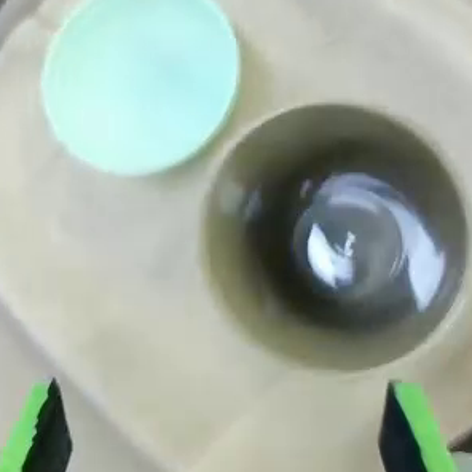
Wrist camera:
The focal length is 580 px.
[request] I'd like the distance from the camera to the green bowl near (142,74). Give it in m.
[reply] 0.306
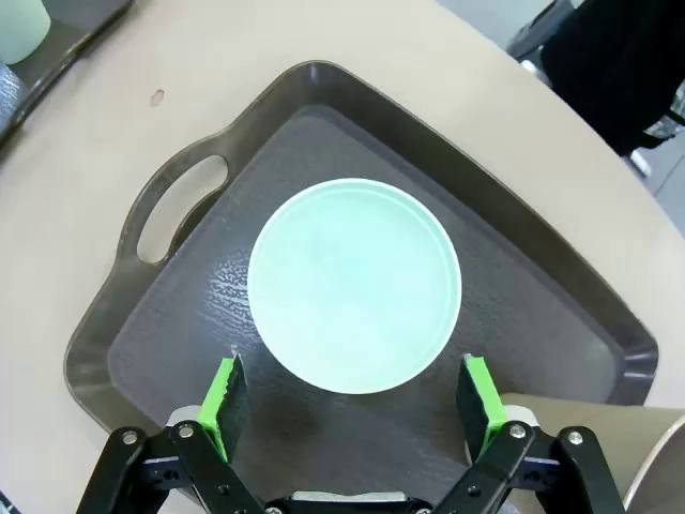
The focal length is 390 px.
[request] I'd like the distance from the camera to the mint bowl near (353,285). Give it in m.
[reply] 0.205
